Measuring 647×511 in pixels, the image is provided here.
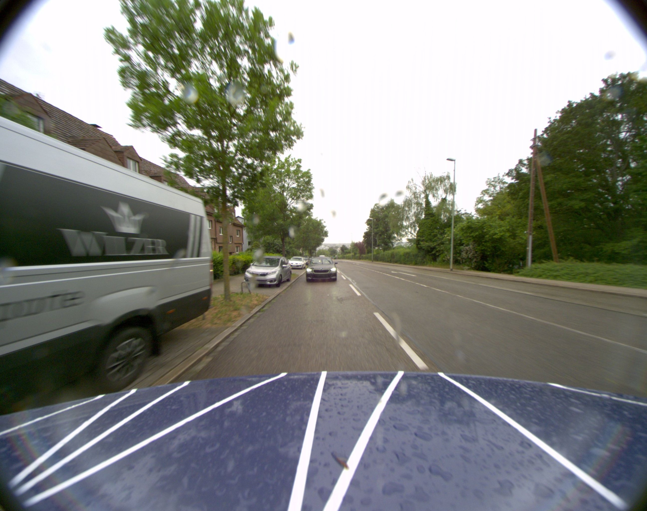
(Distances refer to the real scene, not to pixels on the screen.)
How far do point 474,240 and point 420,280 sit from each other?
28.1ft

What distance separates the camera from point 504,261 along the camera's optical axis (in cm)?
1993

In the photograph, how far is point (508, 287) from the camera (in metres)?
11.4

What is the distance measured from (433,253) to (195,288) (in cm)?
2920

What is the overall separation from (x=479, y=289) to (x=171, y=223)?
1213 cm

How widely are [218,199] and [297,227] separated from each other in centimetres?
943

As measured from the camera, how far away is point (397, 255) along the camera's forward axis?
41.3m

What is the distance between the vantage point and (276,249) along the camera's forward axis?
116 ft

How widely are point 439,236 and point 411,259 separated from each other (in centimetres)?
722

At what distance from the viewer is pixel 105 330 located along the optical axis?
7.68 ft

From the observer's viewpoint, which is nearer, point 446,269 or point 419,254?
point 446,269

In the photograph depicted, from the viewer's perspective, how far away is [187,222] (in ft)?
12.9

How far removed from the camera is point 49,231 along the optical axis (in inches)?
75.6

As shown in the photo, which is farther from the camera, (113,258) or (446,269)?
(446,269)

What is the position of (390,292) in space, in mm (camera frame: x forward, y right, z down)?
(10032, 2906, 1518)

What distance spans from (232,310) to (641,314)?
11.4 meters

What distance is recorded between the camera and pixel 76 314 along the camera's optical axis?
2102 millimetres

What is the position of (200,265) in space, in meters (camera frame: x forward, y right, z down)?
(4.12, -2.26, 0.14)

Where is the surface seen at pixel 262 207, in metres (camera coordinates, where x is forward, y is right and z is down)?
(14.69, -4.01, -3.25)

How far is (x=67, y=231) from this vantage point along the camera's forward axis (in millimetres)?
2037

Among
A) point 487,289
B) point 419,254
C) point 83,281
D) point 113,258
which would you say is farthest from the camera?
point 419,254

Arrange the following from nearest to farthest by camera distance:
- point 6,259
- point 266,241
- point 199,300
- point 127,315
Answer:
point 6,259
point 127,315
point 199,300
point 266,241

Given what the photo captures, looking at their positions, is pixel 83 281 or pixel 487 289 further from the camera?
pixel 487 289
